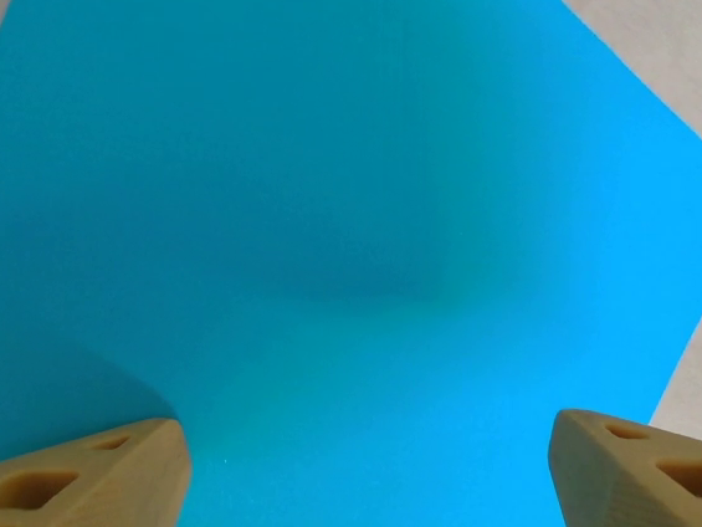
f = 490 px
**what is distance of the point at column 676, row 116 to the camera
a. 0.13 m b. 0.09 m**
a

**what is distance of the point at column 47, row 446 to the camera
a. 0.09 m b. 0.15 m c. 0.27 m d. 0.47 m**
a

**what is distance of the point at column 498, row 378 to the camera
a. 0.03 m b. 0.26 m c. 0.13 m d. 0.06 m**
c

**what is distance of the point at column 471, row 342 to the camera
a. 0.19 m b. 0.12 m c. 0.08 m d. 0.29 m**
b

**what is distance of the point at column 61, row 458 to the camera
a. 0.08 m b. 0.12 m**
a

